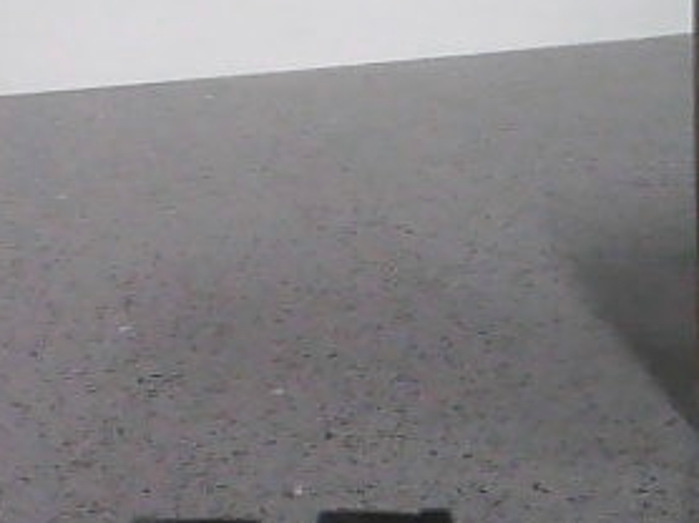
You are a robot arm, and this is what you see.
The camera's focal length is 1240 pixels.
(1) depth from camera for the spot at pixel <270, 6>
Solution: ~65.1 centimetres.
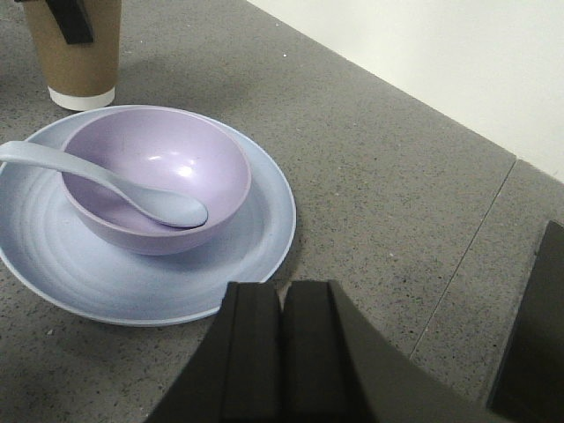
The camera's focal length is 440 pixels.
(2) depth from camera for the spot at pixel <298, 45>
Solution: ~66.1 centimetres.
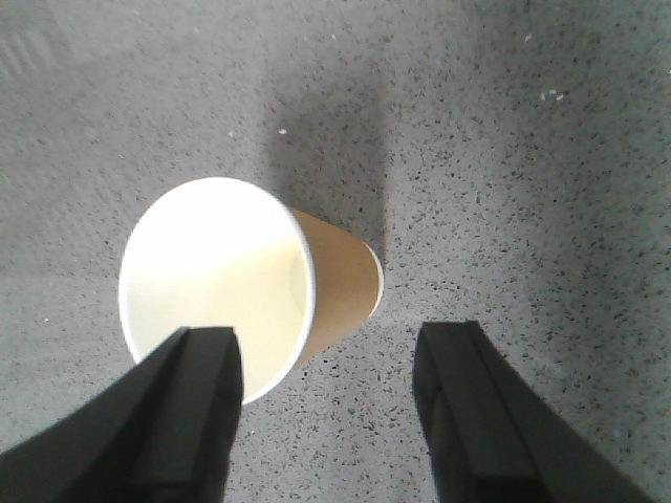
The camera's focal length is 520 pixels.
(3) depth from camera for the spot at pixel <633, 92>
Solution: ~26.3 centimetres.
